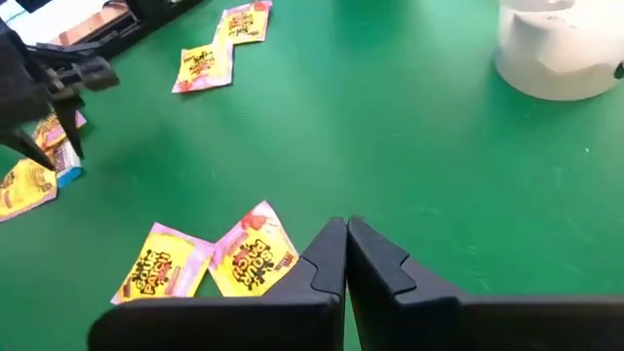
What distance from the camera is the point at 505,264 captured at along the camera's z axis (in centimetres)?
23.6

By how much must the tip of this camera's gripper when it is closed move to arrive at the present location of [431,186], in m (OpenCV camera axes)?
(0.091, -0.009, 0.171)

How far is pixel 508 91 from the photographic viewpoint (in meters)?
0.308

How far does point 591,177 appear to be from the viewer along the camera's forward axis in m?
0.252

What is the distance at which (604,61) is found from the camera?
24.1 centimetres

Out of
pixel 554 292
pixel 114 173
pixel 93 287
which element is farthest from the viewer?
pixel 114 173

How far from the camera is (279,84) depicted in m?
0.389

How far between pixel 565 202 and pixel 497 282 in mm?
87

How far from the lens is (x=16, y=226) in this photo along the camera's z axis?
379mm

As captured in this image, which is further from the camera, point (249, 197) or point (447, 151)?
point (249, 197)

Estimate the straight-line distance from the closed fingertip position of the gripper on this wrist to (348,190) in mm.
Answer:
189

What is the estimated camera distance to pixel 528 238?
241 mm

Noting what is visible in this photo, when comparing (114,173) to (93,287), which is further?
(114,173)

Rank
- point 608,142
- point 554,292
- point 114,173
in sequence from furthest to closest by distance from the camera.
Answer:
point 114,173, point 608,142, point 554,292

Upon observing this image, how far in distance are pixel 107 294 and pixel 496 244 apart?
352 mm

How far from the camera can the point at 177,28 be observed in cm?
50.8

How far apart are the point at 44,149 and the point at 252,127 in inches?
11.88

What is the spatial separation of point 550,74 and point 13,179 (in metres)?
0.627

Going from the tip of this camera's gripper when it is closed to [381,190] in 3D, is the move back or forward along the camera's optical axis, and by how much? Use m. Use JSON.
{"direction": "forward", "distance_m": 0.180}

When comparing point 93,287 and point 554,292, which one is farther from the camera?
point 93,287

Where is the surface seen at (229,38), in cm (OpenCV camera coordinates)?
(-12.4, -19.7, 45.1)

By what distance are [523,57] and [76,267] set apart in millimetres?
477

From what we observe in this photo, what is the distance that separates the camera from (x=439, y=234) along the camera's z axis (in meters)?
0.259

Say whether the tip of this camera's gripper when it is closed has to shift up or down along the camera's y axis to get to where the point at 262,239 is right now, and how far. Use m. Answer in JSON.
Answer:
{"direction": "down", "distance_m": 0.038}

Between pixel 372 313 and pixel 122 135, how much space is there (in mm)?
443

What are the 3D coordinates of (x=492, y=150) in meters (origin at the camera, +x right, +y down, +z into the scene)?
(0.158, -0.023, 0.283)

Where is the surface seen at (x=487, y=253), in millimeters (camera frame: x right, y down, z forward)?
(132, 59, 244)
